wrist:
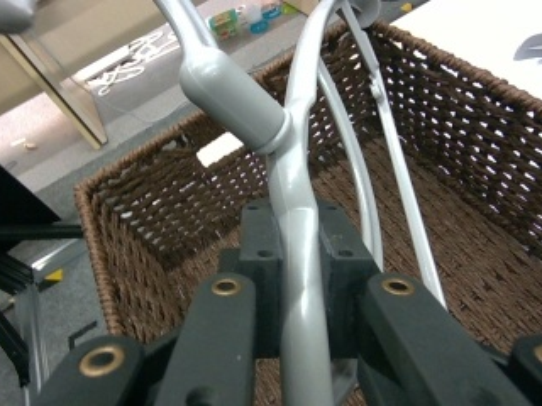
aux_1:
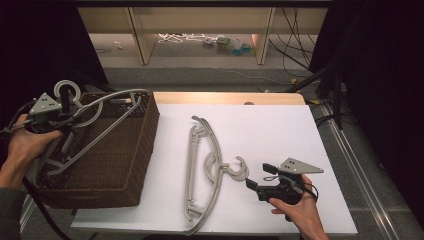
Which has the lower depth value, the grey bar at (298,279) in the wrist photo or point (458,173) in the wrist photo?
The grey bar at (298,279) in the wrist photo is closer.
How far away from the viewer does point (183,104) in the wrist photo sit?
Around 1544mm.
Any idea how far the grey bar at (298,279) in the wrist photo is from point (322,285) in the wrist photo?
Roughly 6mm.
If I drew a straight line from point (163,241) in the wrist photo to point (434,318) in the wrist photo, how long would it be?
~290mm
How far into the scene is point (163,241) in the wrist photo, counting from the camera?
About 325mm.
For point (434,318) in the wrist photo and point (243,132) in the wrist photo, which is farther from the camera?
Point (243,132) in the wrist photo, I'd say.
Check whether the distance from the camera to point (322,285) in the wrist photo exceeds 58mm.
Yes
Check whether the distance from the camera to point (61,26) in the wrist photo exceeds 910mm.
Yes
